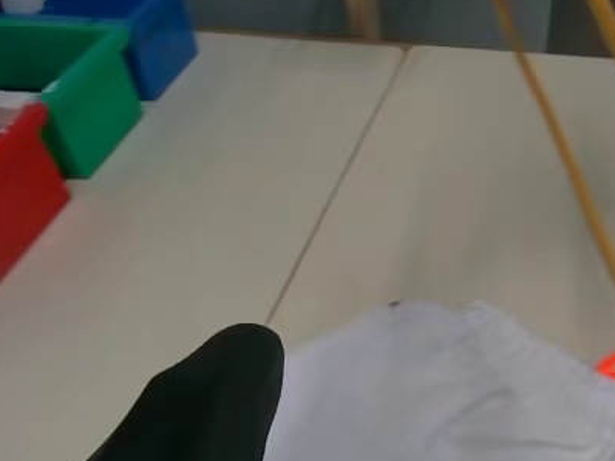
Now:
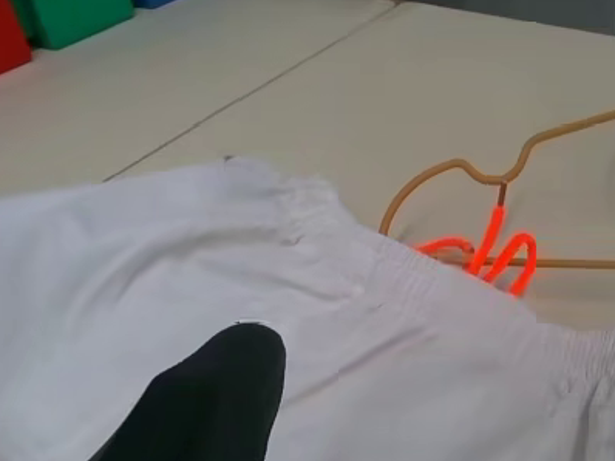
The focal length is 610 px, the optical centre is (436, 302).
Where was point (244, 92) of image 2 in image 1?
[324, 197]
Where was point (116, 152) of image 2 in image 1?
[247, 302]
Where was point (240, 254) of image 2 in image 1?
[466, 411]
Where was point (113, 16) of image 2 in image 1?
[128, 122]
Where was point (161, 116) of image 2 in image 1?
[260, 246]
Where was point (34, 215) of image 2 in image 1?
hidden
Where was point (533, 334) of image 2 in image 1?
out of view
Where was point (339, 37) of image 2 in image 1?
[373, 106]
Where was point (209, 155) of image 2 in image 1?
[342, 287]
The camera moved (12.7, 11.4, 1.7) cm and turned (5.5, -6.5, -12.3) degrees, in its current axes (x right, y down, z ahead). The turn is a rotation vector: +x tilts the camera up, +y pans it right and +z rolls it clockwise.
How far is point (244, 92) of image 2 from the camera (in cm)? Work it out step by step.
Match in image 1: (324, 197)
Lens distortion: small
Corrected for the turn = (324, 197) rotated by (-5.5, 6.5, 12.3) degrees = (413, 244)
Shift in x = 413 - 244 = 169 px
Pixels from centre = 413 - 436 = -23 px
Depth = (focal length × move right - pixels from centre × move ahead) / shift = (610 × 12.7 - (-23) × 1.7) / 169 = (7747 - (-39.1)) / 169 = 7786.1 / 169 = 46.1 cm
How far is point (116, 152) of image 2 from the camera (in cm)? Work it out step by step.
Match in image 1: (247, 302)
Lens distortion: small
Corrected for the turn = (247, 302) rotated by (-5.5, 6.5, 12.3) degrees = (318, 328)
Shift in x = 318 - 116 = 202 px
Pixels from centre = 318 - 436 = -118 px
Depth = (focal length × move right - pixels from centre × move ahead) / shift = (610 × 12.7 - (-118) × 1.7) / 202 = (7747 - (-200.6)) / 202 = 7947.6 / 202 = 39.3 cm
